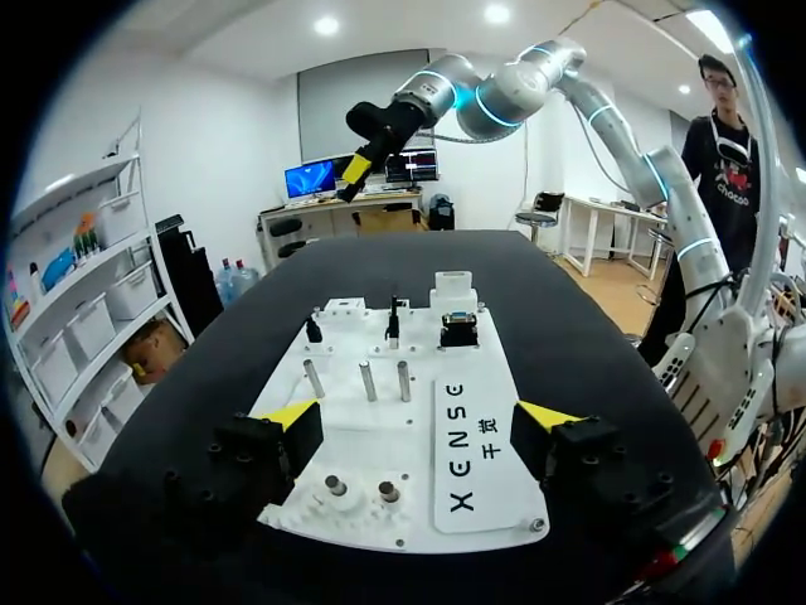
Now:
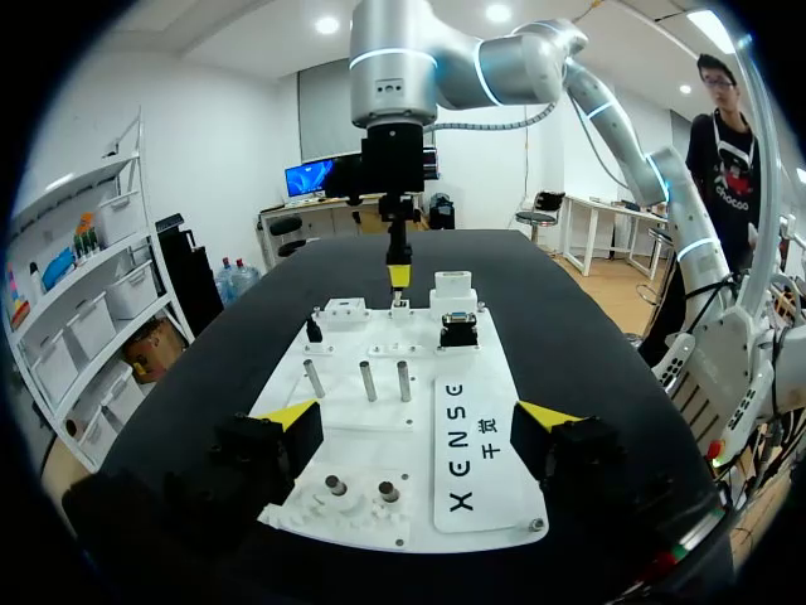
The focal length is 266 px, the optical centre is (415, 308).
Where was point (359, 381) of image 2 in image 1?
[359, 381]
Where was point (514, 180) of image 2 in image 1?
[513, 181]
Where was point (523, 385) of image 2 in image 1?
[523, 384]
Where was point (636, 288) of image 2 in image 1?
[636, 288]
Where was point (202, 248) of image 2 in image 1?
[201, 249]
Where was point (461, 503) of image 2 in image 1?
[462, 503]
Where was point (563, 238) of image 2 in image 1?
[563, 239]
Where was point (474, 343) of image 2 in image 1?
[474, 343]
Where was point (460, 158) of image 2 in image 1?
[459, 159]
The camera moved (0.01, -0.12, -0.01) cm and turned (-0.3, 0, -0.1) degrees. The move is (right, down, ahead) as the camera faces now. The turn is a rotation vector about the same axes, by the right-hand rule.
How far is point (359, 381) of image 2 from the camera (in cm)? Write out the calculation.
Same point in image 1: (359, 381)
Lens distortion: small
Corrected for the turn = (359, 381) rotated by (0.3, 0, 0.1) degrees = (359, 379)
Parallax in y = 379 - 381 = -2 px, too small to triangulate
Estimated depth ≈ 24.3 cm
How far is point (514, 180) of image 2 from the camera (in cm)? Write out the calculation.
Same point in image 1: (513, 181)
Lens distortion: too large to triangulate
Estimated depth ≈ 282.2 cm
